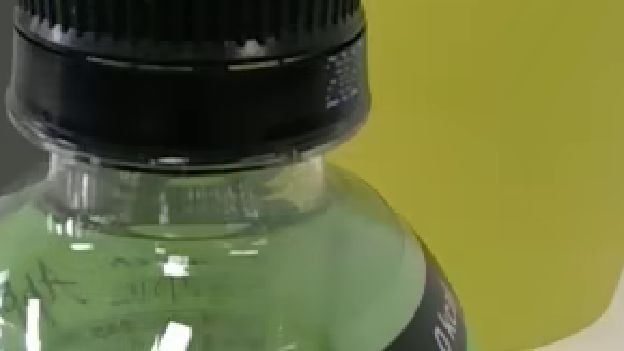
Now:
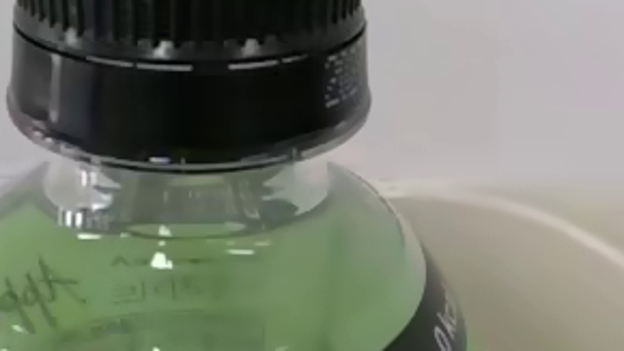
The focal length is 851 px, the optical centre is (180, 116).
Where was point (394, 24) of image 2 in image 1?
out of view
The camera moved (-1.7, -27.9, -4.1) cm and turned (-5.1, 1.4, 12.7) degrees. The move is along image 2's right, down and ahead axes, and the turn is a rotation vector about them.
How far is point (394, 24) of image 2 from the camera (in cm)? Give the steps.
Match in image 1: out of view, so can't triangulate
Estimated depth ≈ 35.3 cm
